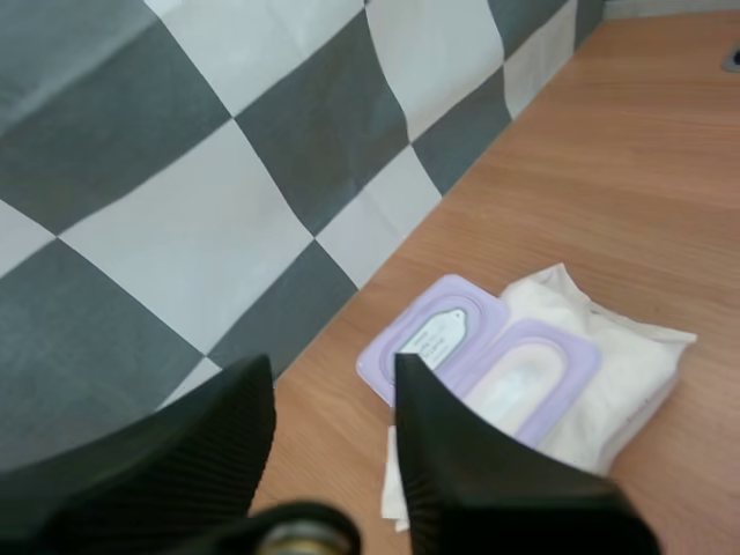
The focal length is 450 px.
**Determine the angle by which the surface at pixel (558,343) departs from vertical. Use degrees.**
79

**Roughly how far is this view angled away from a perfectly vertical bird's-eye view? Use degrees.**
48

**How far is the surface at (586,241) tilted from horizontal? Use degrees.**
0

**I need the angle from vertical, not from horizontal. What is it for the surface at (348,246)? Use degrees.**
7

